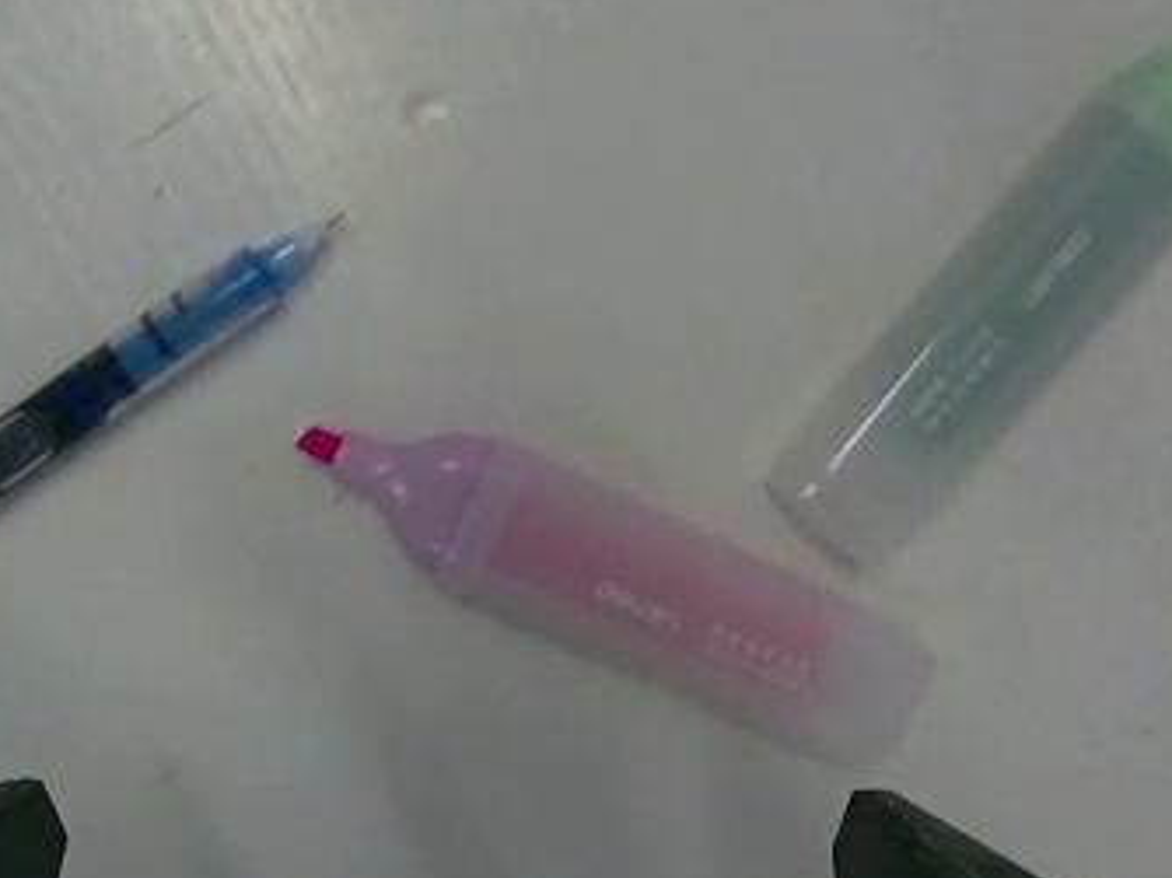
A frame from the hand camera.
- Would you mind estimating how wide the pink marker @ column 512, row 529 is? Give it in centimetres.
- 2.4 centimetres wide.
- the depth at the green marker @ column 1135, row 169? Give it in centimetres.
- Close to 19.9 centimetres.
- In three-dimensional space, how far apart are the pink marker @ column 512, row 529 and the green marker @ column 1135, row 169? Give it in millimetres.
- About 105 millimetres.
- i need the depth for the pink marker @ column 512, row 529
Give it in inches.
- 8.0 inches, roughly.
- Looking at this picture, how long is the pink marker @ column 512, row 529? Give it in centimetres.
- I'd put the pink marker @ column 512, row 529 at 10.7 centimetres.
